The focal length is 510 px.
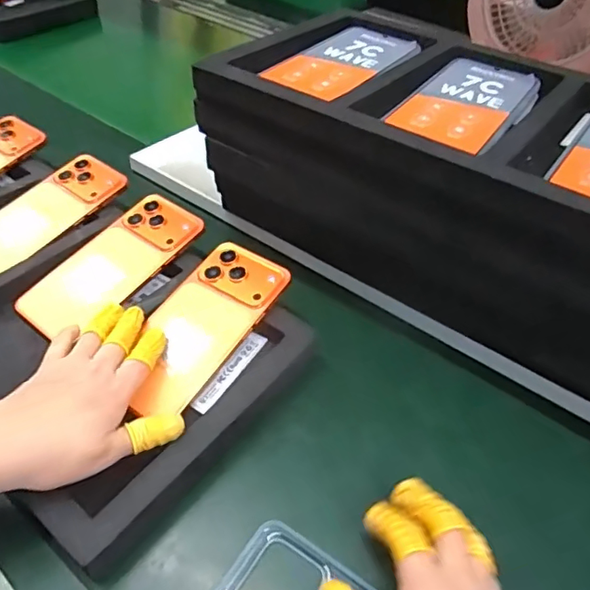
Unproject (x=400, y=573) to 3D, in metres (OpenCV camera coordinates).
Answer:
(0.055, 0.145, 0.266)

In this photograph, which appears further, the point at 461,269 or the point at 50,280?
the point at 50,280

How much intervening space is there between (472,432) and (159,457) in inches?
9.03

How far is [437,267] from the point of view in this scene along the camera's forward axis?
376 mm

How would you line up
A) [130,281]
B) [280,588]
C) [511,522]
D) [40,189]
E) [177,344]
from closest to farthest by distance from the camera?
[280,588] → [511,522] → [177,344] → [130,281] → [40,189]

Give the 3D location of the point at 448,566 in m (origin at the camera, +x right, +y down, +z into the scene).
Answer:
(0.079, 0.141, 0.265)

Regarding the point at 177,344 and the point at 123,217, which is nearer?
the point at 177,344

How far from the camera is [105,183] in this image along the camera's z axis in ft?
1.681

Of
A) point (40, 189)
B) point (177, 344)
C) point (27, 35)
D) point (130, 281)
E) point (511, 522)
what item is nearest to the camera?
point (511, 522)

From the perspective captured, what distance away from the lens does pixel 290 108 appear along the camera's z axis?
36.1 centimetres

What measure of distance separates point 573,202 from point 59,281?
1.300 feet

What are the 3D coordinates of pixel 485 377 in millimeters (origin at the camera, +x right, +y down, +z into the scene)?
(155, 67, 415)

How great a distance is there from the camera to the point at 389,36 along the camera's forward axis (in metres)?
0.489

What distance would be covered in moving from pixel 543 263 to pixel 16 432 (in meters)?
0.329

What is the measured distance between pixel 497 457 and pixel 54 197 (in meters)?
0.460

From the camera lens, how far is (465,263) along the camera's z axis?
1.170 feet

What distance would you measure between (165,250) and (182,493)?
21.0cm

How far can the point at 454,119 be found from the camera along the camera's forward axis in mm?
375

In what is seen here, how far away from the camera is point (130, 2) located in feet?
3.545

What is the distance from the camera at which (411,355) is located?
423 millimetres

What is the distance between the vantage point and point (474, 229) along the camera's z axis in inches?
13.22

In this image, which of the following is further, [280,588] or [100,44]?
[100,44]

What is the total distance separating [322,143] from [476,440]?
246 mm
